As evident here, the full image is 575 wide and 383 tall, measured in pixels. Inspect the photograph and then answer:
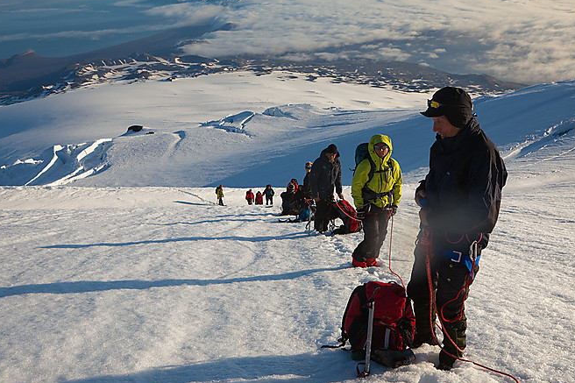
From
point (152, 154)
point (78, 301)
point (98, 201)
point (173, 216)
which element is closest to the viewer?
point (78, 301)

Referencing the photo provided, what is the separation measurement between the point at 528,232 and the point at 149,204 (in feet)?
46.1

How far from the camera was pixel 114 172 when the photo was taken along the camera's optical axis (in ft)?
131

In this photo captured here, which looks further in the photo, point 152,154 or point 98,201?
point 152,154

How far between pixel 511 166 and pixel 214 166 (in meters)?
26.4

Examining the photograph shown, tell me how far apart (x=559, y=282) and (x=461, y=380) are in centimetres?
326

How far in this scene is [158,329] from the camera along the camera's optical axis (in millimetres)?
4266

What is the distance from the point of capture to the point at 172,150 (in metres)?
44.9

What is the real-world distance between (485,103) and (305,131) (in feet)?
62.1

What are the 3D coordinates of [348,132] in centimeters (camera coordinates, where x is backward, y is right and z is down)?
(-4273, 618, -603)

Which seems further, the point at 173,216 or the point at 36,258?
the point at 173,216

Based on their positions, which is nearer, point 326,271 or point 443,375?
point 443,375

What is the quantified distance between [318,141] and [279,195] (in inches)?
830

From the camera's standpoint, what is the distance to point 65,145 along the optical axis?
51.6 meters

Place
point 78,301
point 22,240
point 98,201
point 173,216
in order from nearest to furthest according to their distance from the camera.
point 78,301 < point 22,240 < point 173,216 < point 98,201

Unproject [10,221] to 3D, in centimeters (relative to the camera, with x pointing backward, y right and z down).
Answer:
(-1050, -761, 81)

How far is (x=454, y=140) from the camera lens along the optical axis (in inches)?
125

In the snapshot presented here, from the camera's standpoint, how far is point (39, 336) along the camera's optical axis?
4091mm

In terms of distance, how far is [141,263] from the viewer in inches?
267

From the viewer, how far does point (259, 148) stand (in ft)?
145

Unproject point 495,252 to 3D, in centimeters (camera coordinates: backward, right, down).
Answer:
(-729, 359, 107)

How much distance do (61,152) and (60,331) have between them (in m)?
49.4

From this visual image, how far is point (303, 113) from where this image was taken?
189 feet
